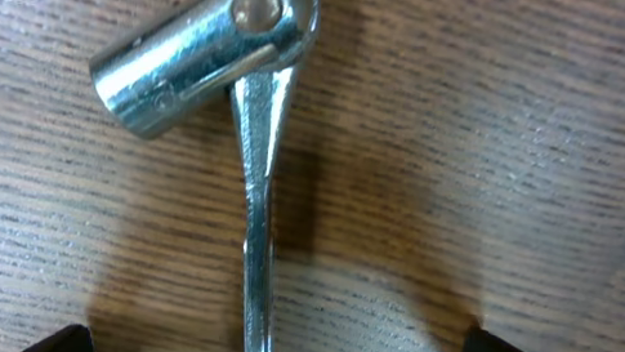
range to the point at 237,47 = 62 millimeters
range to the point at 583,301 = 98 millimeters
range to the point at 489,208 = 89 millimeters
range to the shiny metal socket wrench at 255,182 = 72 millimeters
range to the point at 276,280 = 91 millimeters
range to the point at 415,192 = 87 millimeters
